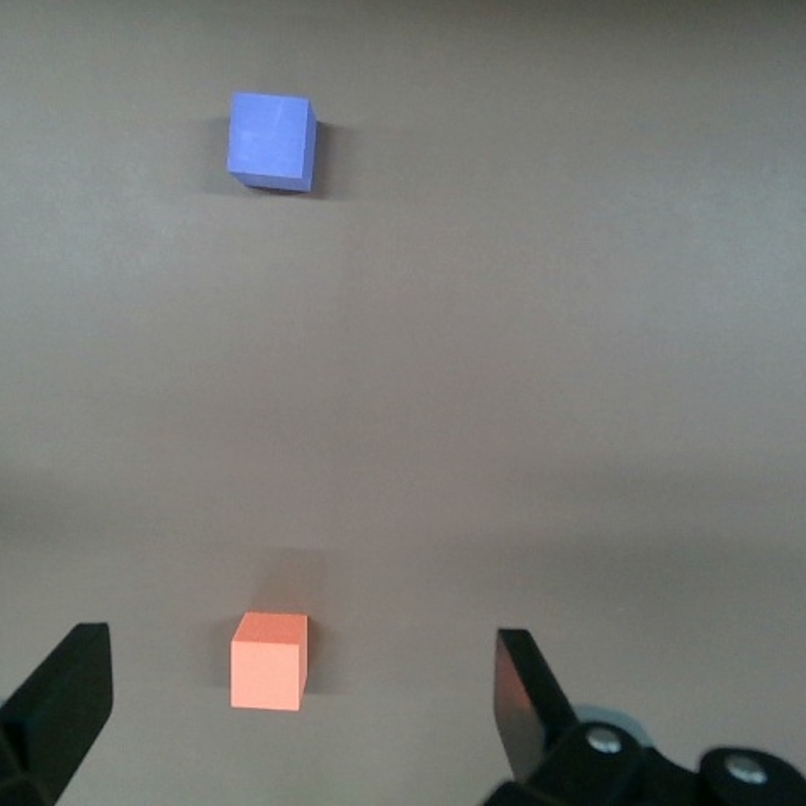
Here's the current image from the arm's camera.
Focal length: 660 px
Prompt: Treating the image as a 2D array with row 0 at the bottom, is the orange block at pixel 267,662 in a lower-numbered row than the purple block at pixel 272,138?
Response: yes

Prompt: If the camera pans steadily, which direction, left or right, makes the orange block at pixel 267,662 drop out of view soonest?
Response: right

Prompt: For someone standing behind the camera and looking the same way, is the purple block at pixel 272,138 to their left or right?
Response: left

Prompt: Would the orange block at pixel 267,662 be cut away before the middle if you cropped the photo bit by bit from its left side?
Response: yes

